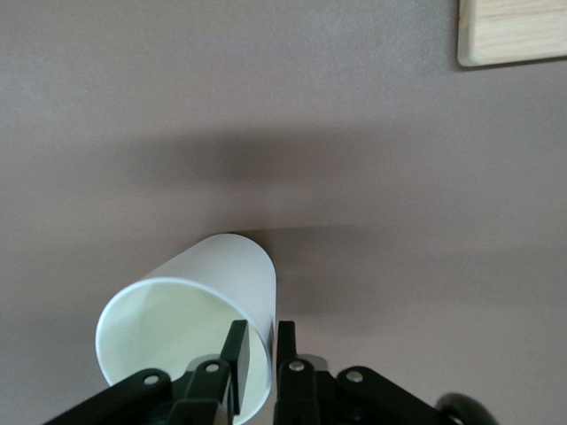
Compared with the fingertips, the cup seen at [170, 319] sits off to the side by 5.2 centimetres to the left.
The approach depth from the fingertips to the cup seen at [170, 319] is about 2.5 centimetres.
